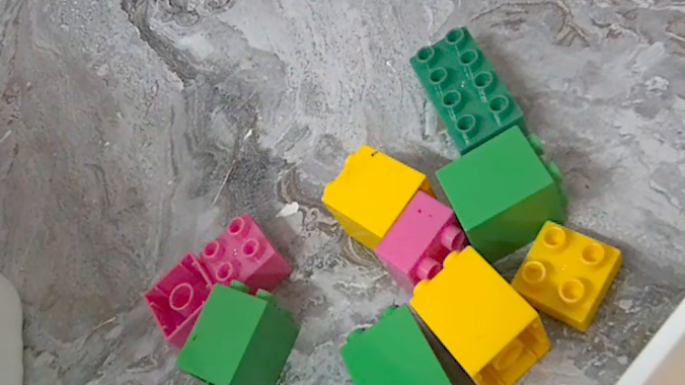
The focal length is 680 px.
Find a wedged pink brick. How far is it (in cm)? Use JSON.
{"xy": [416, 236], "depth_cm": 27.6}
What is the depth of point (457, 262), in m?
0.263
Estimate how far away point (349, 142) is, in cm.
35.7
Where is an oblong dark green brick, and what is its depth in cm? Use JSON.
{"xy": [462, 89], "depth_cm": 31.9}
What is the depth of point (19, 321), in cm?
38.6
